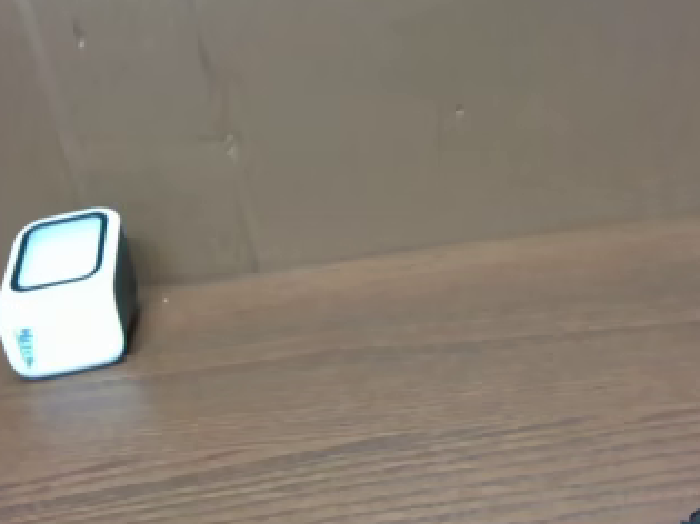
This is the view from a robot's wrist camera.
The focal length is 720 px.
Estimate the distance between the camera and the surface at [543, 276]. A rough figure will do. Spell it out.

fifty-four centimetres

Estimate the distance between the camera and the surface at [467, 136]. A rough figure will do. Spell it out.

fifty-nine centimetres

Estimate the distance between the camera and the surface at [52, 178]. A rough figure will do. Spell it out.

sixty-four centimetres

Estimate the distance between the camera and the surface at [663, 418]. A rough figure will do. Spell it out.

thirty-eight centimetres

